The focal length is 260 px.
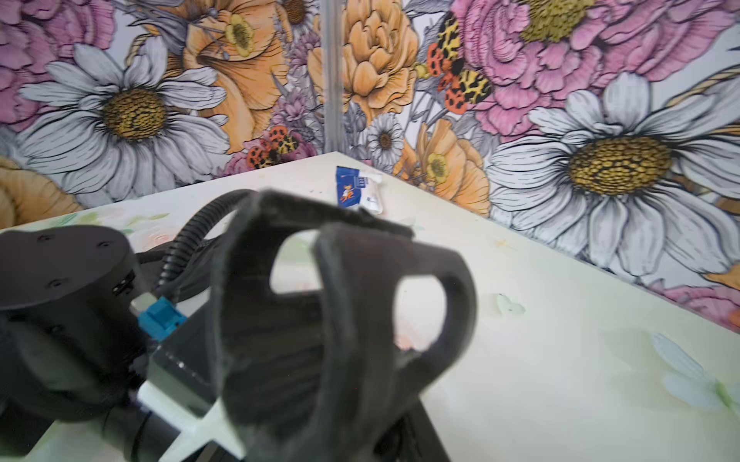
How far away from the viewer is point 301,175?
59.2 cm

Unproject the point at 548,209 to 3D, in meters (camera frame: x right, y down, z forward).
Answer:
(0.317, -0.052, 0.444)

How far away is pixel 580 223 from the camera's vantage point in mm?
416

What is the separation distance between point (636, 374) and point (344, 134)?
740 mm

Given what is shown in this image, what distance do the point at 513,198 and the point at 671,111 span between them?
0.20 m

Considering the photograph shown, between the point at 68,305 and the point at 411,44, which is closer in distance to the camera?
the point at 68,305

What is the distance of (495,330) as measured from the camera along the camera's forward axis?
0.960 ft

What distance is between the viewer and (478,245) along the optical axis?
41.7 cm

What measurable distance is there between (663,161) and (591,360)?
261 millimetres

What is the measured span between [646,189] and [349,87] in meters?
0.62

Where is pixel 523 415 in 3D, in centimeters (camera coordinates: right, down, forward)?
(14.0, 14.1, 22.6)

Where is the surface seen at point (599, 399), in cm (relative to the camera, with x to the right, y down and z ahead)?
(22.0, 13.7, 24.0)

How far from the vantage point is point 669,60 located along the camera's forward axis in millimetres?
298

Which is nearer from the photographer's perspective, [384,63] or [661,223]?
[661,223]

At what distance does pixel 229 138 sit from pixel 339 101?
0.31 metres

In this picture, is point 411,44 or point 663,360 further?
point 411,44

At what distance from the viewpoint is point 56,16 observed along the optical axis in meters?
0.38

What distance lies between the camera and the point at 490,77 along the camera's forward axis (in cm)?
43.6

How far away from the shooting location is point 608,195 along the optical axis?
1.239 feet

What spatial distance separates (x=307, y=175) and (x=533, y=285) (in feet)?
1.55

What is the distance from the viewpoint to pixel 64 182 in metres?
0.46

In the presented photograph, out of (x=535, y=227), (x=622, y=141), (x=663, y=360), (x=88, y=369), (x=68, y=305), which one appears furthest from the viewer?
(x=535, y=227)

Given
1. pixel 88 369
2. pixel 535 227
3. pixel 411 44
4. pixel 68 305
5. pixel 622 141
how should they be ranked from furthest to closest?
pixel 411 44 > pixel 535 227 > pixel 622 141 > pixel 88 369 > pixel 68 305
